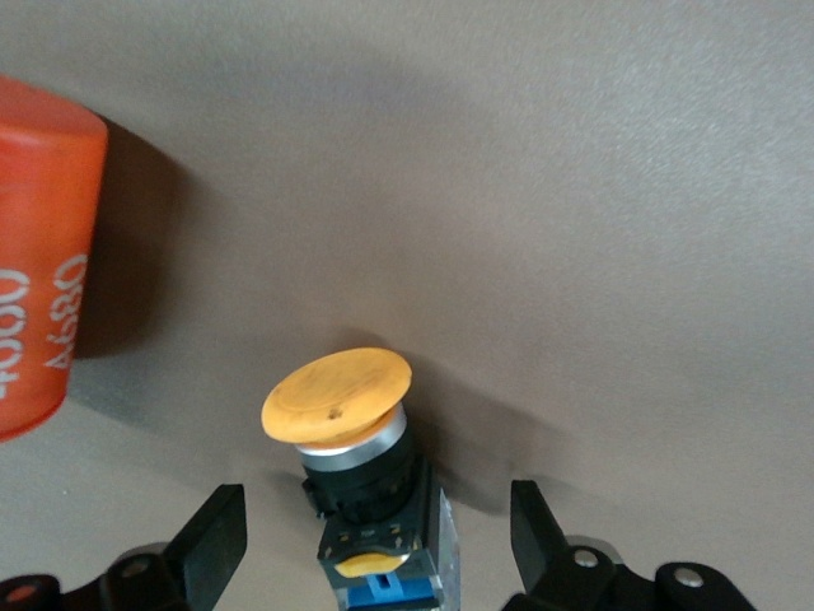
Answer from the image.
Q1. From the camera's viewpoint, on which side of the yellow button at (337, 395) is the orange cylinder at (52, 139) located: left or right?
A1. left

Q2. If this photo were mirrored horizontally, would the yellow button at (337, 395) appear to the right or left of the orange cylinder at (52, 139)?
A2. left

